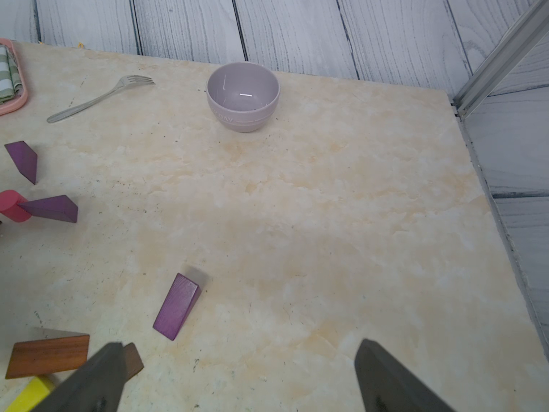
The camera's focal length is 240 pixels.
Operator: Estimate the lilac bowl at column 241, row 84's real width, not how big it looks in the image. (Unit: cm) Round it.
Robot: The lilac bowl at column 241, row 84: about 11 centimeters.
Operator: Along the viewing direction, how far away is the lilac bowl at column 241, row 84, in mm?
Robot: I'd say 407 millimeters.
